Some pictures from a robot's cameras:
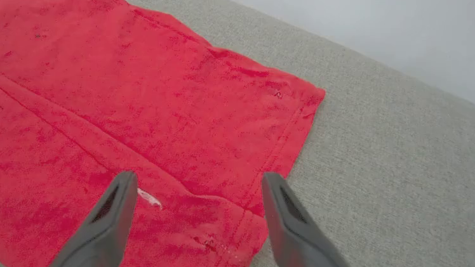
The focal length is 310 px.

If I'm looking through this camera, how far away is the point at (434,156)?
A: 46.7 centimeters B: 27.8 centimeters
B
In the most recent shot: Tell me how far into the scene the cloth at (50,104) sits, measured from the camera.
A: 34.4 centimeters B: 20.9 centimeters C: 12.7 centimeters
B
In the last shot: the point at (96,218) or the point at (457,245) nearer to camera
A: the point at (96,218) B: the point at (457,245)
A
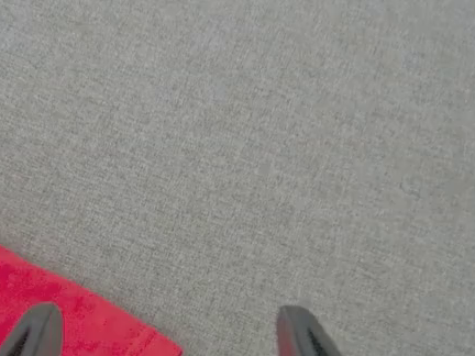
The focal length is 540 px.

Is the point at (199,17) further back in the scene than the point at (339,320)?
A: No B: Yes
B
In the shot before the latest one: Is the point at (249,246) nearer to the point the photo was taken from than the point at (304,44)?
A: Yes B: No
A
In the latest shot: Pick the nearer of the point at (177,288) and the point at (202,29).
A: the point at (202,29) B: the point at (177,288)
B
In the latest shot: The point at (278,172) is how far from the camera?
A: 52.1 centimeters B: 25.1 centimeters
B
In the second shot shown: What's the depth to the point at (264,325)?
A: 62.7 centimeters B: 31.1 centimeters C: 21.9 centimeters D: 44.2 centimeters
C
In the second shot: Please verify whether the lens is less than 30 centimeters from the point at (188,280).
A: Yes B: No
A
